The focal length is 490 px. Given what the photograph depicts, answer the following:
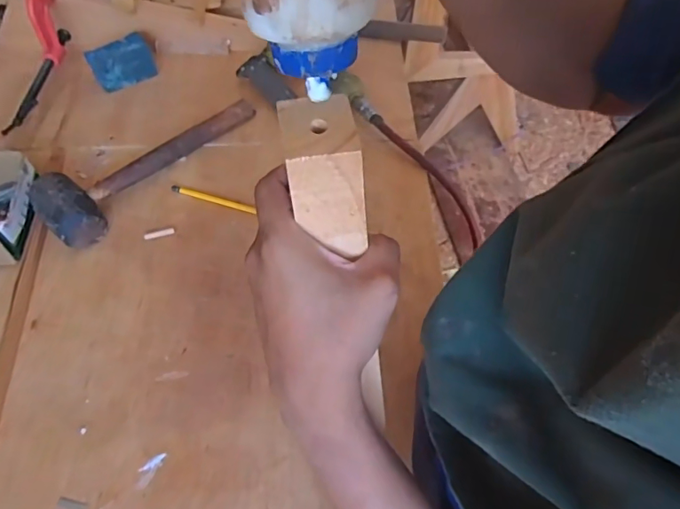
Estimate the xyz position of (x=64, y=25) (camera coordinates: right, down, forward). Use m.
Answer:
(-0.449, -0.374, 0.806)

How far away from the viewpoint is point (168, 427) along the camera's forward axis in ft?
1.72

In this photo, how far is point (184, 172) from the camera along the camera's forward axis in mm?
694

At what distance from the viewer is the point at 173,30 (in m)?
0.82

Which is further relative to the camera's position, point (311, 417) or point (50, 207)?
point (50, 207)

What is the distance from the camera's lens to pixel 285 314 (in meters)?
0.28

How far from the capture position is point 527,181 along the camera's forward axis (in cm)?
173.3

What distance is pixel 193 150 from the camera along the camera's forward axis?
0.71 metres

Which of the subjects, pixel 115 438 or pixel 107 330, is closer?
pixel 115 438

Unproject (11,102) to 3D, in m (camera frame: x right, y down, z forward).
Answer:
(-0.514, -0.238, 0.774)

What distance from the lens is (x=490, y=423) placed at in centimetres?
24.4

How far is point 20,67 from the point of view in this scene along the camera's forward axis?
0.81m

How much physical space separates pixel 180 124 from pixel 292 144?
21.69 inches

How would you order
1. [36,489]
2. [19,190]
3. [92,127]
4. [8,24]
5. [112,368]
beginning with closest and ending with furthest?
[36,489] → [112,368] → [19,190] → [92,127] → [8,24]

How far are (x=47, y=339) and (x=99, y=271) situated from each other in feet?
0.32

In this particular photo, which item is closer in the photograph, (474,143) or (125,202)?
(125,202)

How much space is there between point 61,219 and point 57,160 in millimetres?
151

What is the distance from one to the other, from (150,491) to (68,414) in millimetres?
129

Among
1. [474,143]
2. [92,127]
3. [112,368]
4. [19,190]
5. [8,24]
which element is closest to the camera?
[112,368]

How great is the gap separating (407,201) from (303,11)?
507 millimetres

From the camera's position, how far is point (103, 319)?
0.59 m

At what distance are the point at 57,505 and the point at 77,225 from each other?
30.8 cm

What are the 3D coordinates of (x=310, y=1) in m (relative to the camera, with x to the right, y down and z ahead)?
(-0.012, -0.100, 0.194)
